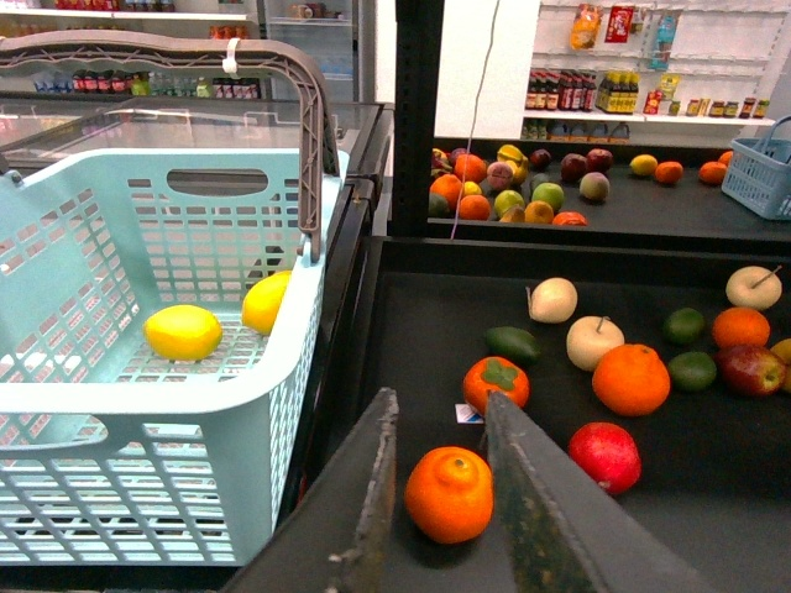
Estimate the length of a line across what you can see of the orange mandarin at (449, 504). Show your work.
True size ~ 9.4 cm
Edge pixels: (449, 446), (449, 544)
Apparent size = 544 - 446 = 98 px
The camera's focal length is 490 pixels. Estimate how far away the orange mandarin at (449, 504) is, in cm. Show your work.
Depth = focal length * true size / apparent size = 490 * 9.4 / 98 = 47.0 cm
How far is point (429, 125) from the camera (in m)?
0.914
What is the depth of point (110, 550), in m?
0.298
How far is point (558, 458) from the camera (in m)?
0.077
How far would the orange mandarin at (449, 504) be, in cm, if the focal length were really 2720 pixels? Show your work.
Depth = focal length * true size / apparent size = 2720 * 9.4 / 98 = 260.9 cm
